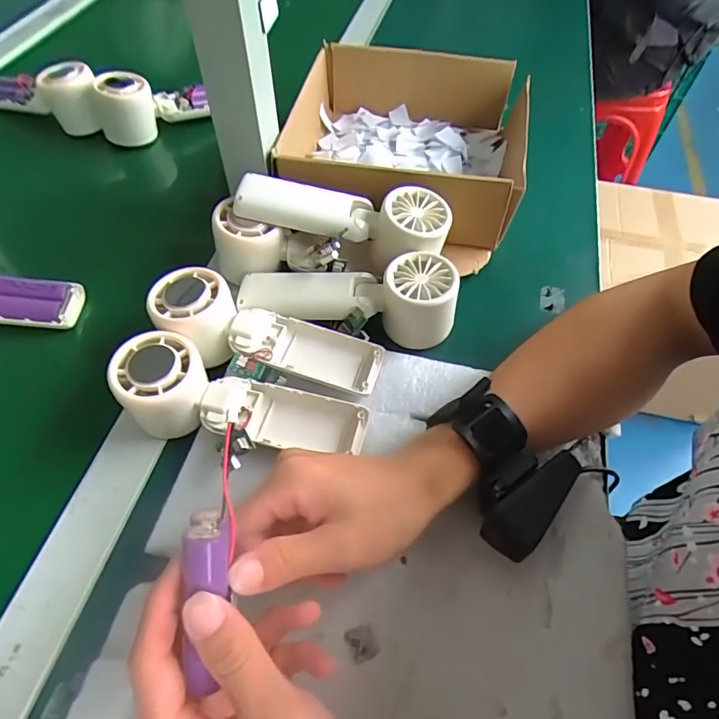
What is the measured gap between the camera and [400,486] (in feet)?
0.840

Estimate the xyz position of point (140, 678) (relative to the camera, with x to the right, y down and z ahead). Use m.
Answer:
(-0.082, 0.119, 0.183)

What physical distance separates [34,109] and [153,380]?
0.438 m

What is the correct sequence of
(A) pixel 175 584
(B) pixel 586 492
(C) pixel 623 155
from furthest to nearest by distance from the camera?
(C) pixel 623 155
(B) pixel 586 492
(A) pixel 175 584

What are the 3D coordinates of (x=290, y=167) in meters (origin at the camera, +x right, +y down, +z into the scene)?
(-0.057, -0.161, 0.412)

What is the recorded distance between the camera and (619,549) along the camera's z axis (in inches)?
11.80

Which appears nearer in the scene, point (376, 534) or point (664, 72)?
point (376, 534)

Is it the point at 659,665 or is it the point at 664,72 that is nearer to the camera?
the point at 659,665

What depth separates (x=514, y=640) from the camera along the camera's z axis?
27.3 centimetres

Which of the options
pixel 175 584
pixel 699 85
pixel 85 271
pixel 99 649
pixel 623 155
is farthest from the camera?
pixel 699 85

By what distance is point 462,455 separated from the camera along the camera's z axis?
0.897 feet

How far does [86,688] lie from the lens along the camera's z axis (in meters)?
0.254

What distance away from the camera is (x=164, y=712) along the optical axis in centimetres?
18.1

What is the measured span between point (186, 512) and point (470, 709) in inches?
7.49

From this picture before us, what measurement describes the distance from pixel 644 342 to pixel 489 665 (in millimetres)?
211

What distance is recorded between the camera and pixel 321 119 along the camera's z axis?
52.0 cm

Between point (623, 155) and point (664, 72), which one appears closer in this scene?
point (664, 72)

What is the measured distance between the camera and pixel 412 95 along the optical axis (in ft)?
1.856

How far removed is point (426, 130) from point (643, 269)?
772 millimetres

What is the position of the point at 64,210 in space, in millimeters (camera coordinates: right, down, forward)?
(-377, -190, 628)

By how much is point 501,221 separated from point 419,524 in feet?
0.898

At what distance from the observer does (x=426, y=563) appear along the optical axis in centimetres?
29.1

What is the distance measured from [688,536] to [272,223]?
1.091 feet
